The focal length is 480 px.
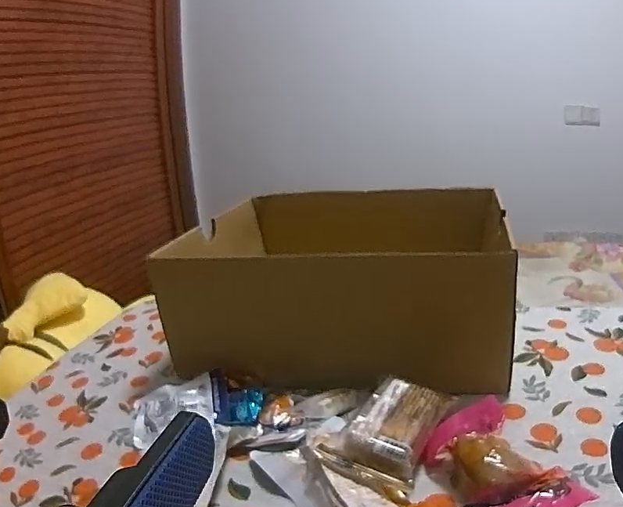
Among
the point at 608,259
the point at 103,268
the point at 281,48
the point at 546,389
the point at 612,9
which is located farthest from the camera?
the point at 281,48

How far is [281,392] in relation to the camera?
40.5cm

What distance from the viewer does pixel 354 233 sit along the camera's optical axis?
58.5cm

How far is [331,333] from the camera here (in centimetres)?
37.4

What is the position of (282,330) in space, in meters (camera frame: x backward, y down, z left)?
(-0.386, 0.061, 0.024)

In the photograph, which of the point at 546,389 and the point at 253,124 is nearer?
the point at 546,389

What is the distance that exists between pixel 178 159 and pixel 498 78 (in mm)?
1427

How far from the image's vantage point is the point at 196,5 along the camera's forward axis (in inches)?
89.35

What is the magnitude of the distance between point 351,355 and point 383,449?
0.384 ft

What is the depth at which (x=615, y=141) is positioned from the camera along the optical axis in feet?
6.106

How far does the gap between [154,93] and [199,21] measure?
1.211 metres

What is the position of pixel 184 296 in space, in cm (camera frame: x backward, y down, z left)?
(-40.5, 3.5, 11.0)

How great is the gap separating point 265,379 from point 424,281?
0.169 metres

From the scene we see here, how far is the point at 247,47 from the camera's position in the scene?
225.9 cm

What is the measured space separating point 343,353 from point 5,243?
815mm

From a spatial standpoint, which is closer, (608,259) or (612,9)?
(608,259)

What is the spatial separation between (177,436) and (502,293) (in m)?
0.280

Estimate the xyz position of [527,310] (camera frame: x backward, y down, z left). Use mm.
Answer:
(-486, 62, -235)

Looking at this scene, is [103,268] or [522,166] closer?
[103,268]

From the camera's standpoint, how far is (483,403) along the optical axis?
296mm

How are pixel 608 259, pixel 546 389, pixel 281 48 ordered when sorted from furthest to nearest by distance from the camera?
pixel 281 48 > pixel 608 259 > pixel 546 389

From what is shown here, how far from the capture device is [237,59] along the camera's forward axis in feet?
7.534

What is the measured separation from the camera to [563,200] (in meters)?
2.031
